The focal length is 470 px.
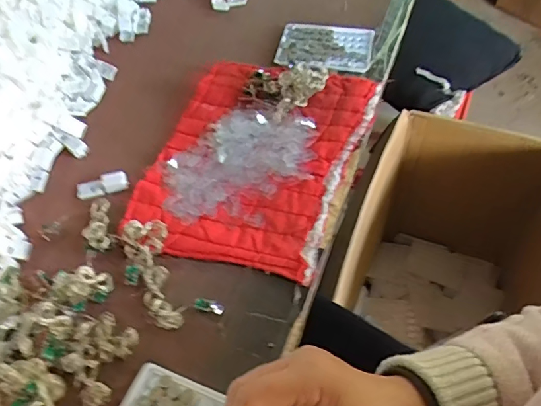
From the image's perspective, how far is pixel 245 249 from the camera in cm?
47.9

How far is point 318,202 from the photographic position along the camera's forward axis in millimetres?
513

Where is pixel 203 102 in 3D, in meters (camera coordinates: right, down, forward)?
(-0.088, -0.131, 0.618)

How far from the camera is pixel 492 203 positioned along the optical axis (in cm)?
102.7

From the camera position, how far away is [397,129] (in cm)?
92.7

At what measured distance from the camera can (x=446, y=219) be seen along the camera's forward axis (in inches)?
44.22

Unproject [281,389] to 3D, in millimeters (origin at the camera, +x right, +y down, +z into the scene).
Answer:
(6, 104, 263)

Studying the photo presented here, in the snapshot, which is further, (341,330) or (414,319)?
(414,319)

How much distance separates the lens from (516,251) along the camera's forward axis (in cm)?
107.9

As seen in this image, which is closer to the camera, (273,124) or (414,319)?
(273,124)

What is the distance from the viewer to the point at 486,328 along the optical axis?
14.66 inches

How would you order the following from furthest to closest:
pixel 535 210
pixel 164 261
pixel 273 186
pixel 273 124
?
1. pixel 535 210
2. pixel 273 124
3. pixel 273 186
4. pixel 164 261

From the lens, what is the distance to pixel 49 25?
66.9 cm

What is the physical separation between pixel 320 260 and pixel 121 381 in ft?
0.708

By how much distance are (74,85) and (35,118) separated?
0.083m

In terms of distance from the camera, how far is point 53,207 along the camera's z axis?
1.772ft

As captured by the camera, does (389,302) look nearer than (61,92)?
No

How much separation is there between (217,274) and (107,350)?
0.120 m

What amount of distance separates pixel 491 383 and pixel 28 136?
548 millimetres

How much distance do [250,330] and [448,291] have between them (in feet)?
2.629

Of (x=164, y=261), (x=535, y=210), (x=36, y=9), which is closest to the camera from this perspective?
(x=164, y=261)

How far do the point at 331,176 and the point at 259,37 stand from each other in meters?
0.305

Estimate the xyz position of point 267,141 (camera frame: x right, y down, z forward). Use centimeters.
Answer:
(-0.4, -7.3, 56.2)
